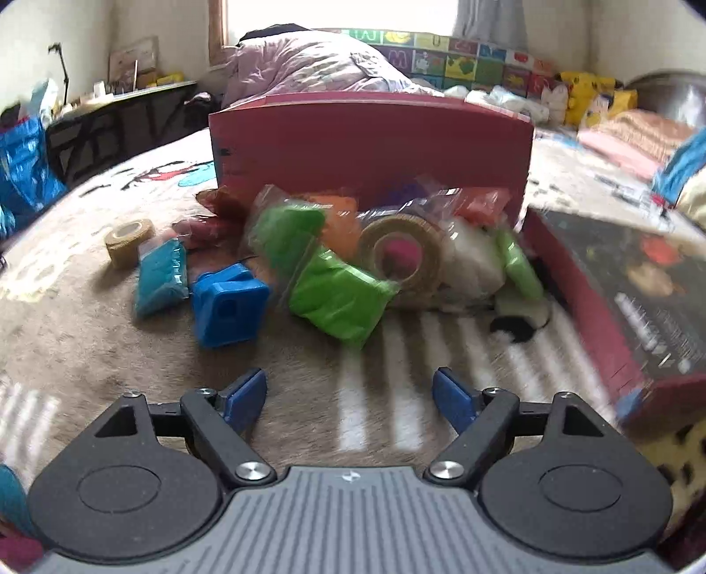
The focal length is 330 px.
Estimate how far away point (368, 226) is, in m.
0.18
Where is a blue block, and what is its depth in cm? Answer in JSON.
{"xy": [230, 304], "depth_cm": 16.1}
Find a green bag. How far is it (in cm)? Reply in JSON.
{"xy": [339, 304], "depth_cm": 17.2}
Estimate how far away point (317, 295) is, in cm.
17.9
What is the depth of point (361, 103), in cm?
22.1
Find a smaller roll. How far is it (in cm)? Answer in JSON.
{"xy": [128, 238], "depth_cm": 22.2}
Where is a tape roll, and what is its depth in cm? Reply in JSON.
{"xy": [408, 255], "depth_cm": 18.3}
